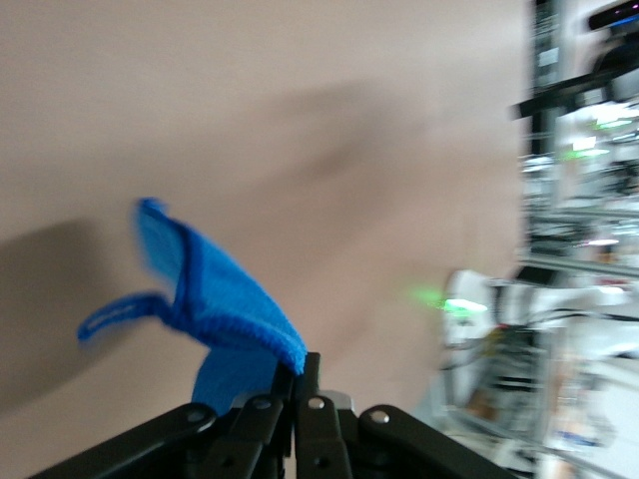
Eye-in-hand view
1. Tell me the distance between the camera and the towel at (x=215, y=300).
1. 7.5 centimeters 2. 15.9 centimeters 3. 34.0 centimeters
2
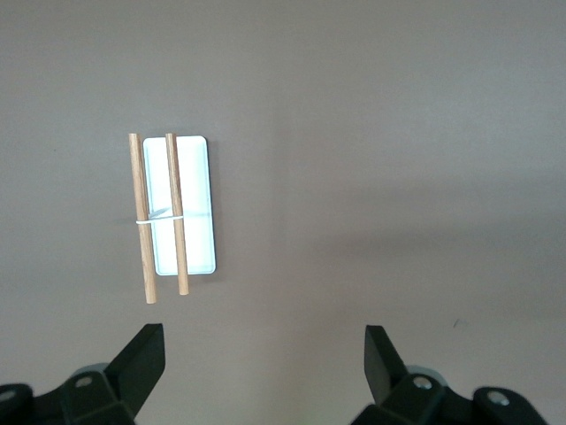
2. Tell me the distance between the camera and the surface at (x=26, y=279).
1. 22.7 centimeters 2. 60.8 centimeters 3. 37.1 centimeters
2
